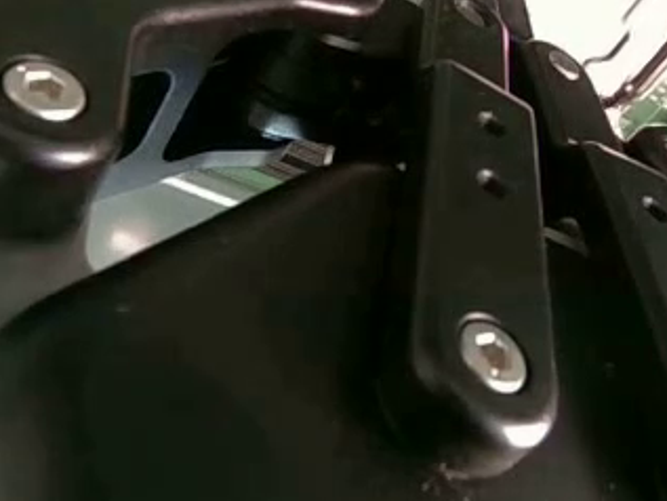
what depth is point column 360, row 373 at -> 3.0 in
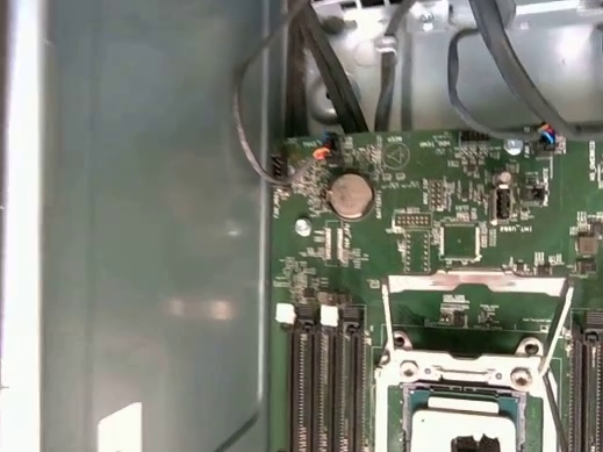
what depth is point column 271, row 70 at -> 8.8 in
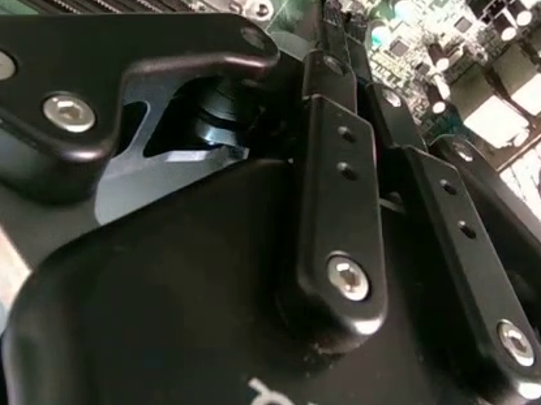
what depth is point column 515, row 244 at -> 4.4 in
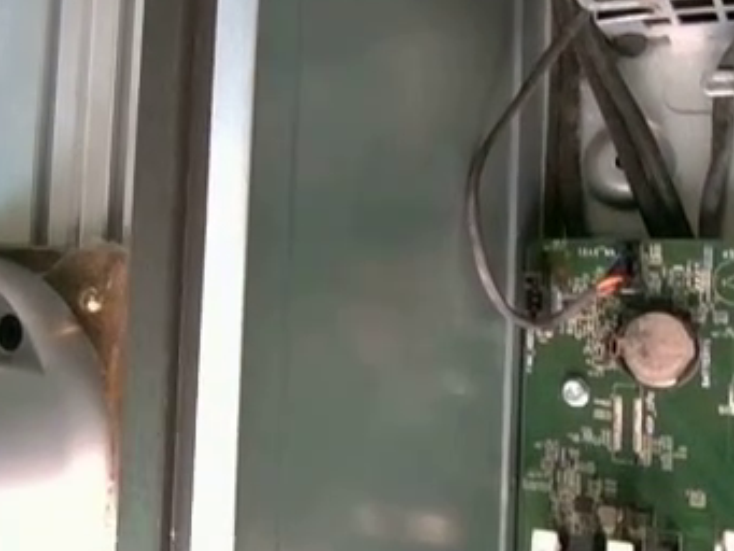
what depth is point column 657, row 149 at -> 9.3 in
